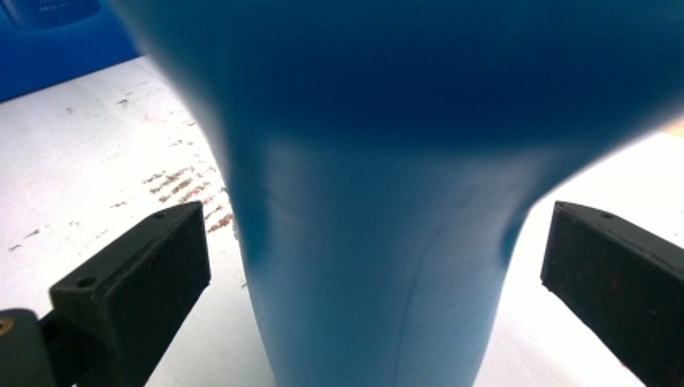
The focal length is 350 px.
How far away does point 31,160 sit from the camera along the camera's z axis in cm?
24.1

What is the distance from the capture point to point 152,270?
7.0 centimetres

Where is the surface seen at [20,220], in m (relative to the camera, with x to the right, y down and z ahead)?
(-0.186, 0.015, 0.202)

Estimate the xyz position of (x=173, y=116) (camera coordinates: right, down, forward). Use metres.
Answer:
(-0.134, -0.062, 0.279)

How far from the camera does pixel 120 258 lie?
66mm

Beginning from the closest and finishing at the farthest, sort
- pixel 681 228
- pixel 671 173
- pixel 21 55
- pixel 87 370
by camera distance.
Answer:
pixel 87 370
pixel 681 228
pixel 671 173
pixel 21 55

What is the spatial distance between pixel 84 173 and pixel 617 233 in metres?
0.28

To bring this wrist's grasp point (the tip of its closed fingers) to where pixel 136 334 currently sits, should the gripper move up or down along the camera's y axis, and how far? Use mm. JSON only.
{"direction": "down", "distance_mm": 18}

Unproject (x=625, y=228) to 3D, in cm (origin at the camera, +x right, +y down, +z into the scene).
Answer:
(6.4, 0.8, 7.8)

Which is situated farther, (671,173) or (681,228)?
(671,173)

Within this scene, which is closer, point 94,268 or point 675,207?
point 94,268

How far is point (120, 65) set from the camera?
0.35m

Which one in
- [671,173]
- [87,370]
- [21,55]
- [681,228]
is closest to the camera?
[87,370]

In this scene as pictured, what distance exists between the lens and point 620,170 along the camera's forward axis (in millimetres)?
225

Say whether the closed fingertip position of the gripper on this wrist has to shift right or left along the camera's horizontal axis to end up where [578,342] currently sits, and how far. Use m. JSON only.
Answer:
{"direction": "right", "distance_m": 0.092}

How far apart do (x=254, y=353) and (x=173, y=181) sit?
0.13 meters

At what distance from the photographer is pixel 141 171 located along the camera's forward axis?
231 millimetres

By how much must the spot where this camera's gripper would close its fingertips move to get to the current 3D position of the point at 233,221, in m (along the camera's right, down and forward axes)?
(-0.070, 0.007, 0.086)

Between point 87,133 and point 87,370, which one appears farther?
point 87,133

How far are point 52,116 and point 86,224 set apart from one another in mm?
146

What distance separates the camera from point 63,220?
201mm

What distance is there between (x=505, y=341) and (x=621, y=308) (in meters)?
0.09

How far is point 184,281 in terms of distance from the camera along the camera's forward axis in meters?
0.08

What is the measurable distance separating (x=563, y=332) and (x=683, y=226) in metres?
0.11

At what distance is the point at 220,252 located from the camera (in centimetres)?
18.3

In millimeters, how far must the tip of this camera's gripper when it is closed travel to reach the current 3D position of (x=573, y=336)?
112

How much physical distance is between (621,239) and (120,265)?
100 mm
